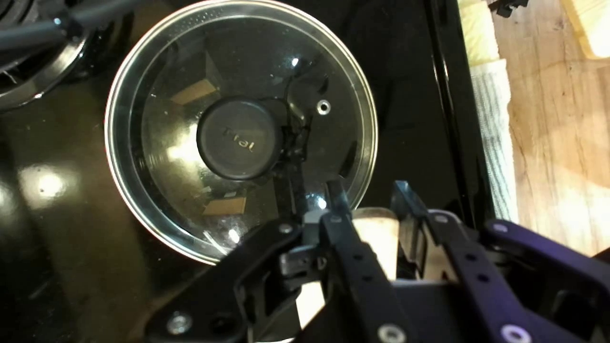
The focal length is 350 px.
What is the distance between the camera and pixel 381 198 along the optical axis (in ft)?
1.035

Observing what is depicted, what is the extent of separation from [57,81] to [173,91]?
3.44 inches

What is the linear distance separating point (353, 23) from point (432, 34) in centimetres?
6.8

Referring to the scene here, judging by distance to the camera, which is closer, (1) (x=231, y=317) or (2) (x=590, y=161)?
(1) (x=231, y=317)

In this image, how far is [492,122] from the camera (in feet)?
1.226

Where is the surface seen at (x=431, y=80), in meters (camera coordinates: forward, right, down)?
(0.303, 0.108, -0.080)

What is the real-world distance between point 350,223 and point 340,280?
0.133ft

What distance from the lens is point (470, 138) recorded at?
30.8 centimetres

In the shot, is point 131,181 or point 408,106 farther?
point 408,106

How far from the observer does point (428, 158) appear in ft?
1.024

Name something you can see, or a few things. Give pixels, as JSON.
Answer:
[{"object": "glass lid", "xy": [238, 138]}]

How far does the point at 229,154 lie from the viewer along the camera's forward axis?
0.213 m

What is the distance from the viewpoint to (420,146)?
1.018ft

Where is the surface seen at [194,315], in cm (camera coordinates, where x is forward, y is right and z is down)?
(8.3, -2.7, 3.4)

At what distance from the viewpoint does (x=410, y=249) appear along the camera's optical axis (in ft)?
0.490

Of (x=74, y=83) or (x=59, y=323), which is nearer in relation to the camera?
(x=74, y=83)

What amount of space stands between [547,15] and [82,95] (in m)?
1.473

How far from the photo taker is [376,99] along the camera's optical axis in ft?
0.993
